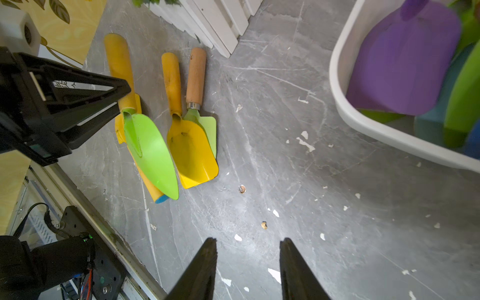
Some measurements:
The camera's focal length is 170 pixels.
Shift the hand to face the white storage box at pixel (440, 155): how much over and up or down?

4.9 inches to the right and 1.5 inches up

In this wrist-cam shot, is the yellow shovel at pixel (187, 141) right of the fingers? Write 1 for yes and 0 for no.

0

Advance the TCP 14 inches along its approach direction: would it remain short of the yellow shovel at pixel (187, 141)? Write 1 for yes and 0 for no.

0

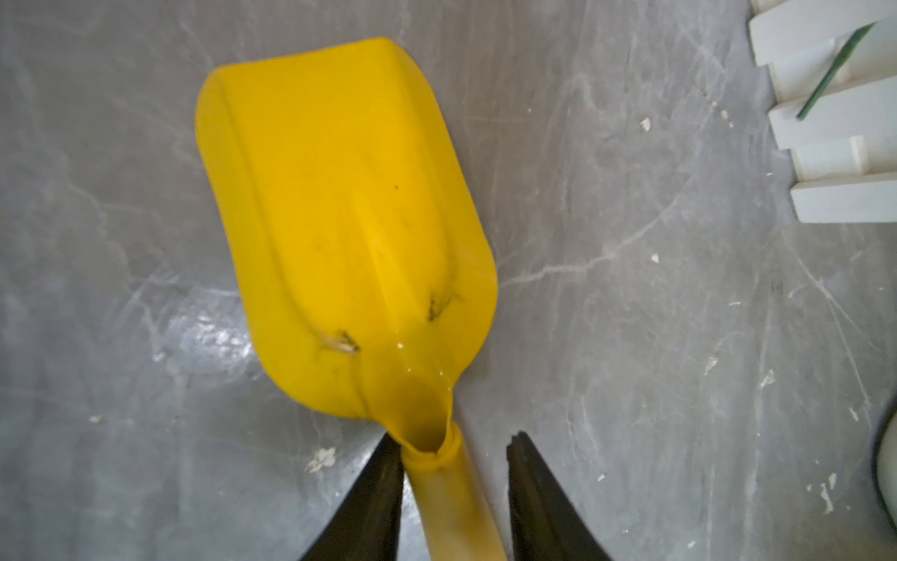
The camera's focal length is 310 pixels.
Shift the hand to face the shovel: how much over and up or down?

0.8 inches to the left and 2.2 inches up

